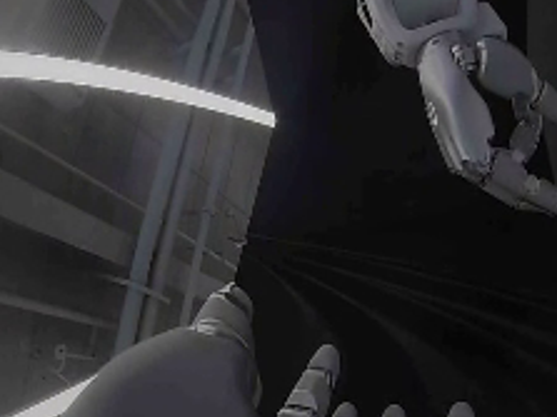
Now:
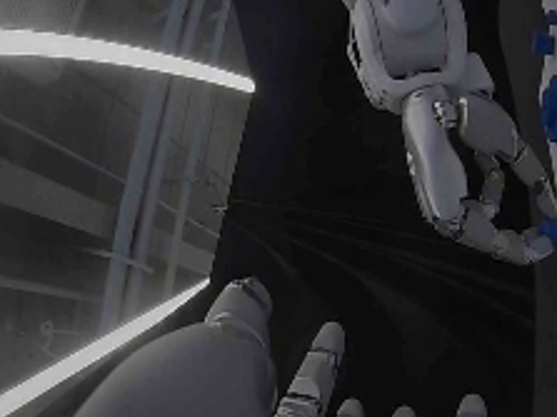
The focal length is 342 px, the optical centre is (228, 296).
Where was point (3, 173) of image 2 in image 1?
[24, 195]
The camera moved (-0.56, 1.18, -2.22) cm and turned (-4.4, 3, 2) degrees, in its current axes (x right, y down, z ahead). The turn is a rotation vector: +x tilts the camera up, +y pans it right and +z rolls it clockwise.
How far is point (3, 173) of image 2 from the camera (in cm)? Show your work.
In image 1: (24, 195)
Lens distortion: too large to triangulate
Depth by eye ≈ 188.0 cm
